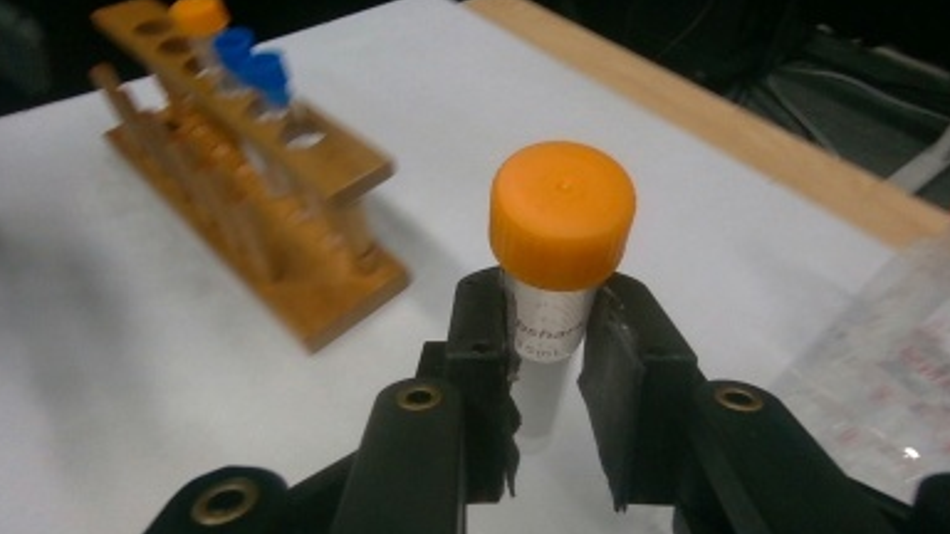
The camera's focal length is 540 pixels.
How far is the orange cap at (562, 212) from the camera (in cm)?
6.9
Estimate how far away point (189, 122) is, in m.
0.36
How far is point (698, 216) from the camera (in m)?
0.35
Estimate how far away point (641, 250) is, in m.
0.33
